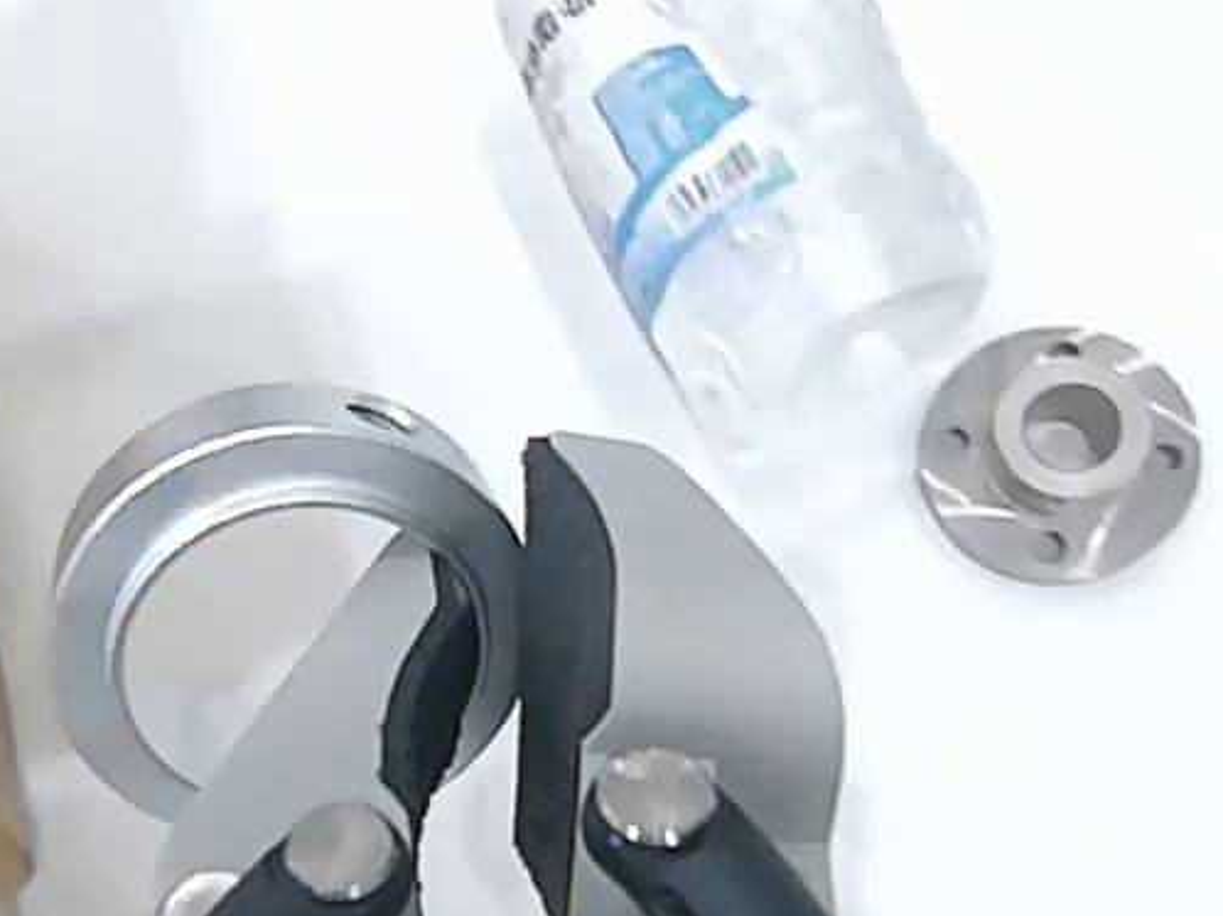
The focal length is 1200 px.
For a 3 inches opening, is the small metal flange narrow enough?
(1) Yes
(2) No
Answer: 1
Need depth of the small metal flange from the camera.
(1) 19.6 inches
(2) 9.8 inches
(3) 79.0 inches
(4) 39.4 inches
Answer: 2
